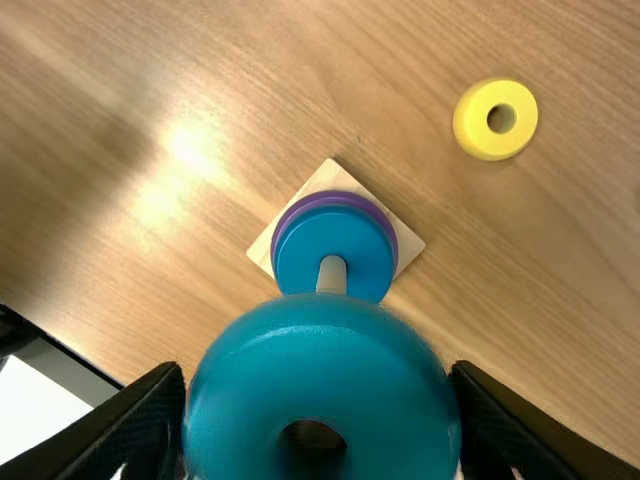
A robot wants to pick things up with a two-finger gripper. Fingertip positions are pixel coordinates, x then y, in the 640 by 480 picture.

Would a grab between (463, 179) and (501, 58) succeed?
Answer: Yes

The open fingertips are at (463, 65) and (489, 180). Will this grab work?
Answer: Yes

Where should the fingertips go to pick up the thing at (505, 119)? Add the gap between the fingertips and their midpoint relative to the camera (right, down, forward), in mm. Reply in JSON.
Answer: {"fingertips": [[481, 62], [493, 175]], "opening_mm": 70, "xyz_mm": [109, -76, 242]}

